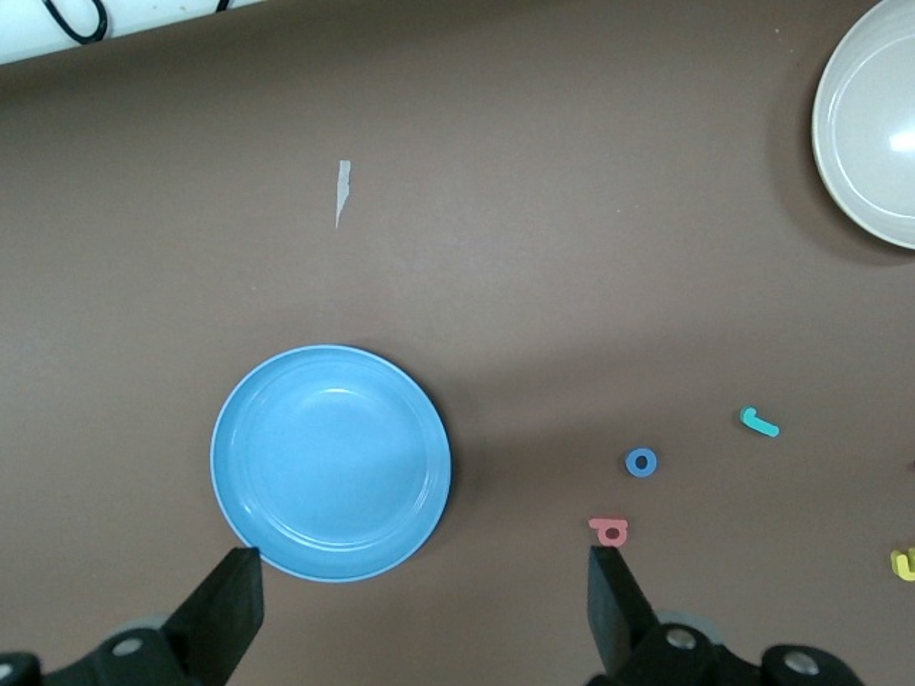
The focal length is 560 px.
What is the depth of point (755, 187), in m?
0.439
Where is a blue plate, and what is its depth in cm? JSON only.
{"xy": [332, 458], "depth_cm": 46.6}
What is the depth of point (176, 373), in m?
0.472
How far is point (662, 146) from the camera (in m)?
0.440
